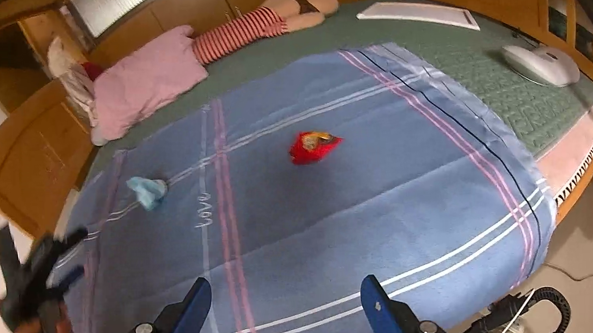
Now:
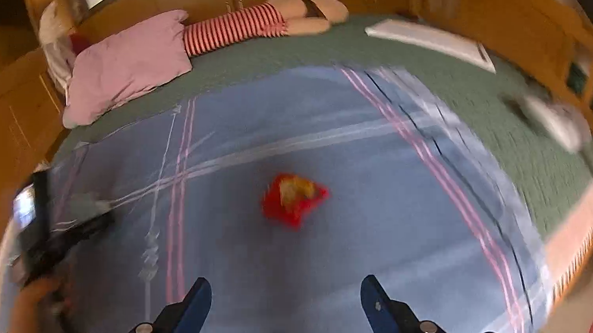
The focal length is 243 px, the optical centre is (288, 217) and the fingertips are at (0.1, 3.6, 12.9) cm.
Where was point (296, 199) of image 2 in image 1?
[317, 147]
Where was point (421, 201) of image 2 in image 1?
[416, 134]
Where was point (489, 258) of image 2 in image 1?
[480, 168]
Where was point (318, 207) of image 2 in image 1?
[335, 150]
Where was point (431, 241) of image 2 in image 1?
[429, 160]
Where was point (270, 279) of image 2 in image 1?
[305, 204]
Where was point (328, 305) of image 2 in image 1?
[354, 214]
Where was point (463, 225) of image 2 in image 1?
[453, 146]
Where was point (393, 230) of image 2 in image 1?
[396, 157]
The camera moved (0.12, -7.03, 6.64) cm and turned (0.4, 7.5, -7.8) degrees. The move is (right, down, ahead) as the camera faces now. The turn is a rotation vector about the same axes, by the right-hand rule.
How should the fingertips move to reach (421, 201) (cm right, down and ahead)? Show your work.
In image 1: (416, 134)
Lens distortion: too large to triangulate
Depth ≈ 24.1 cm
Right of the camera ≈ 14.9 cm
Down from the camera ≈ -1.8 cm
Offset = (right, down, depth) − fingertips = (14.9, -1.8, 24.1) − (0.1, 3.6, 12.9) = (14.8, -5.4, 11.2) cm
Between the fingers? no
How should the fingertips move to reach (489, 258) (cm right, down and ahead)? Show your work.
In image 1: (480, 168)
Lens distortion: too large to triangulate
Depth ≈ 18.8 cm
Right of the camera ≈ 21.2 cm
Down from the camera ≈ 4.4 cm
Offset = (right, down, depth) − fingertips = (21.2, 4.4, 18.8) − (0.1, 3.6, 12.9) = (21.1, 0.8, 5.9) cm
Between the fingers? no
